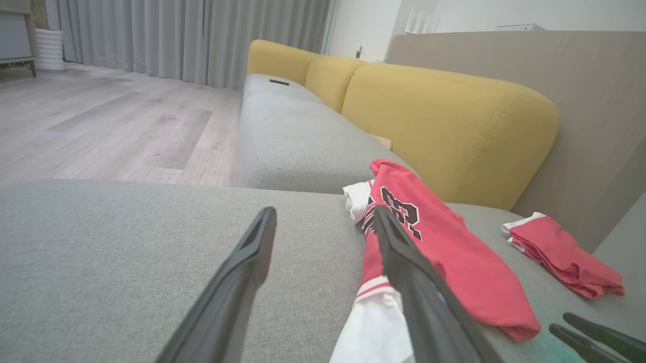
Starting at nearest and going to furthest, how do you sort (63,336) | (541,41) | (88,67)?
(63,336) → (541,41) → (88,67)

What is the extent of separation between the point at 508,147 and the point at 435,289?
834 mm

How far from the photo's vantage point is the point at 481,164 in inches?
28.54

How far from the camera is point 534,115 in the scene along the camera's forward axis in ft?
2.24

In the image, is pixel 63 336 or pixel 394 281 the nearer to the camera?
pixel 394 281

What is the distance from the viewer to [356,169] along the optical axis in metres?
0.71

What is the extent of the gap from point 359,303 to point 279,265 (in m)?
0.10

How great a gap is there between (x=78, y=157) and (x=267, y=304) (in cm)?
133.5

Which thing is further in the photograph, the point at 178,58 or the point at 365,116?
the point at 178,58

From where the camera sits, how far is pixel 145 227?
0.926ft

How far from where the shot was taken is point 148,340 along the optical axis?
0.586ft

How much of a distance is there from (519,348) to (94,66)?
14.053ft

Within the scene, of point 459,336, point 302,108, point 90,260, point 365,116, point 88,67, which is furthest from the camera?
point 88,67

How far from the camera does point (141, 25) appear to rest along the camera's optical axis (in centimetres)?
279.1

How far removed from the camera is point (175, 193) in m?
0.36

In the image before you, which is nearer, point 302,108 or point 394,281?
point 394,281

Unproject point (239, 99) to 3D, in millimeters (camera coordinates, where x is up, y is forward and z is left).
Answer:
(1103, 2883, 981)

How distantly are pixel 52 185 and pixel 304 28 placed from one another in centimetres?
366.2

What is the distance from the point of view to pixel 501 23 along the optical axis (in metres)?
1.25

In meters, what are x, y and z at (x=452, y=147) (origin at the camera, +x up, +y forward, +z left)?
(0.142, 0.777, -0.412)

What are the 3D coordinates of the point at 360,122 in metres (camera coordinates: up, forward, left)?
(0.398, 1.400, -0.211)

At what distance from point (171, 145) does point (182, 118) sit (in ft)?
1.91

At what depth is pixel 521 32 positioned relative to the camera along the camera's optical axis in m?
0.90
